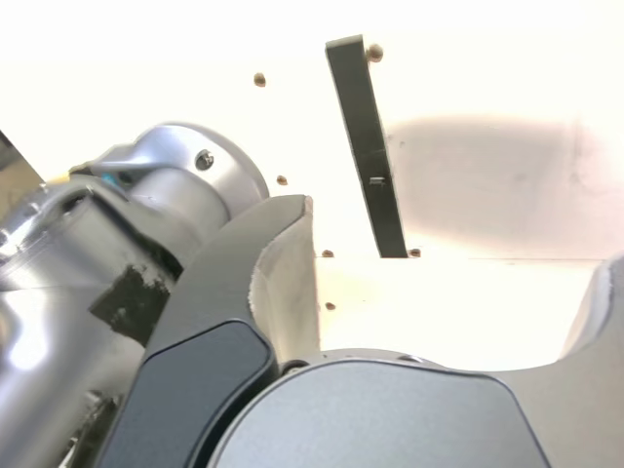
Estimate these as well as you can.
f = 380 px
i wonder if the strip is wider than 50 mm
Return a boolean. false
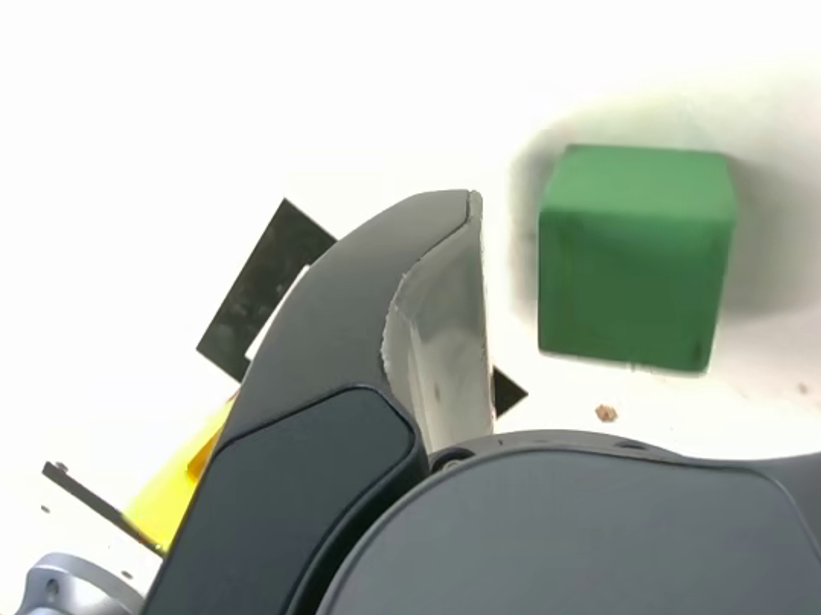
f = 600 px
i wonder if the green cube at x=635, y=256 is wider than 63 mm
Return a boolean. false
